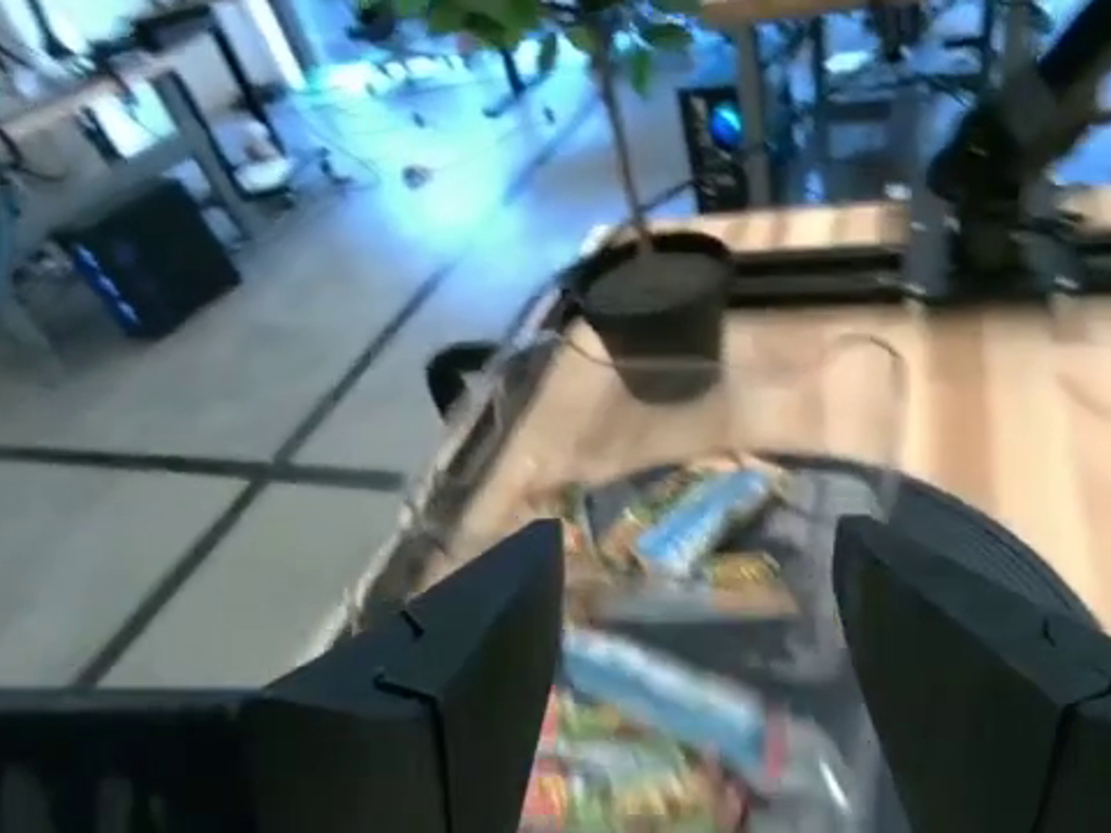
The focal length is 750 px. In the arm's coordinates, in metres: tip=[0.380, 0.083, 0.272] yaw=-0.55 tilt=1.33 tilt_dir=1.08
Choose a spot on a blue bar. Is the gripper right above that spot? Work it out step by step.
Blue bar: pixel (665, 697)
Where the gripper would land: below the image
Error right in the image: about -0.046 m
Error up in the image: about 0.146 m
Image right, in the arm's axes = (cos(yaw), sin(yaw)) = (cos(-0.55), sin(-0.55)) = (0.853, -0.523)
Image up, in the arm's axes = (-sin(yaw), cos(yaw)) = (0.523, 0.853)
Move = error right * image right + error up * image up = -0.046 * (0.853, -0.523) + 0.146 * (0.523, 0.853) = (0.037, 0.149) m
Target = tip + move = (0.380, 0.083) + (0.037, 0.149) = (0.417, 0.232) m
Length of the move = sqrt(0.037^2 + 0.149^2) = 0.154 m
Lined up (within 0.02 m)? 0.154 >= 0.02, so no
